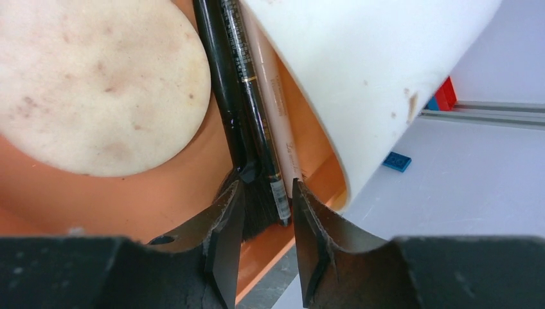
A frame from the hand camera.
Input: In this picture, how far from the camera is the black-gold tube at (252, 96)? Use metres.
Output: 0.148 metres
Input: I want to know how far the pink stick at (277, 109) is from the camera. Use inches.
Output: 6.1 inches
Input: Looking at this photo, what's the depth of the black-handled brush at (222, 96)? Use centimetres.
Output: 14.4 centimetres
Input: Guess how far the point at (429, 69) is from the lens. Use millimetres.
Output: 136 millimetres
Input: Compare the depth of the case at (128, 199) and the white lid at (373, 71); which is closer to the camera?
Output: The white lid
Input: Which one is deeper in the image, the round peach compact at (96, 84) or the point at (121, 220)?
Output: The point at (121, 220)
